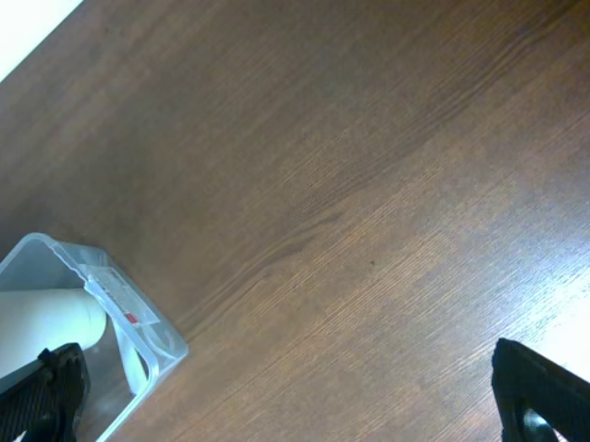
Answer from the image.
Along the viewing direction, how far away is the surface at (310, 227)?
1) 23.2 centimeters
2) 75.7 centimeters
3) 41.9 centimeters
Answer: 3
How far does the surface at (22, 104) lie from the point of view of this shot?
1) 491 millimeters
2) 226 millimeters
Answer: 1
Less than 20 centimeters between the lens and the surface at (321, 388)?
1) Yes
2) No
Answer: 2
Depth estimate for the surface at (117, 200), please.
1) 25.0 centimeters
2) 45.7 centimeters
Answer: 2
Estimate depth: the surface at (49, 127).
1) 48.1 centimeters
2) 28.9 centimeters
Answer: 1
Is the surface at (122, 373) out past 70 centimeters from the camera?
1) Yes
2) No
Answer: 2
